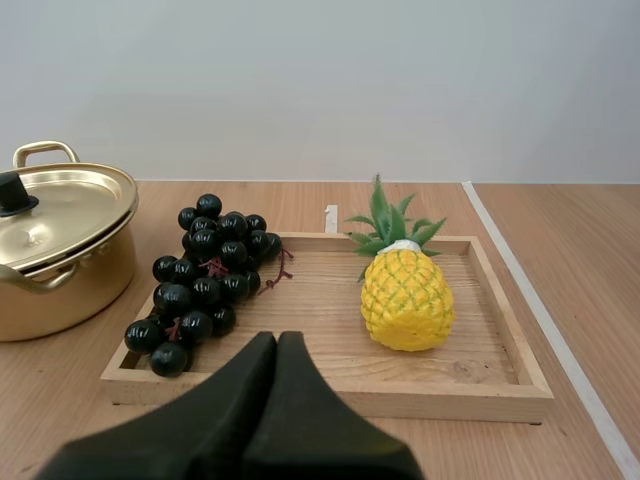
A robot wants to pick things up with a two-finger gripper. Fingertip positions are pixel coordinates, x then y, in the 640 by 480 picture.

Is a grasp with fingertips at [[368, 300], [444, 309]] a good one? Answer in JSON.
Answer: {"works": false, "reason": "too_narrow"}

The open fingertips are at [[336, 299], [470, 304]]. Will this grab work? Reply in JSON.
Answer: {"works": true}

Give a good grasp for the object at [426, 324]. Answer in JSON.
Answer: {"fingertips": [[345, 294], [470, 316]]}

